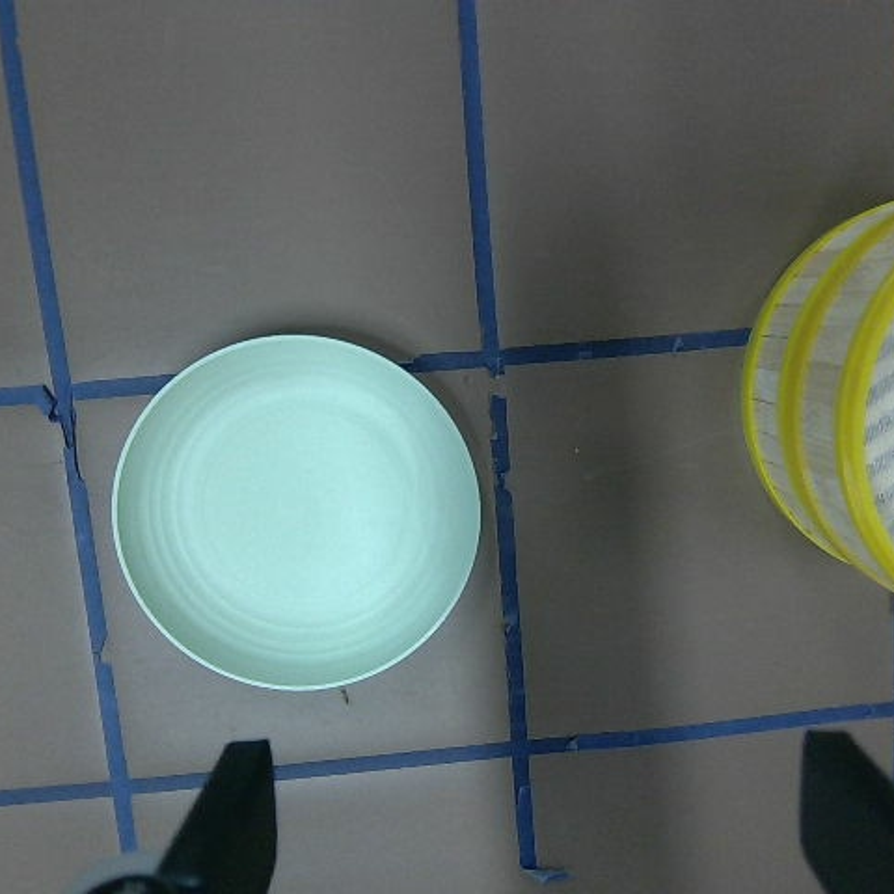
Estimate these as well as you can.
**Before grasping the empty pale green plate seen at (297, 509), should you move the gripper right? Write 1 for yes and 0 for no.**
0

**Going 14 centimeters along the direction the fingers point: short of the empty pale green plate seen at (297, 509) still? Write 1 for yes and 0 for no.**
1

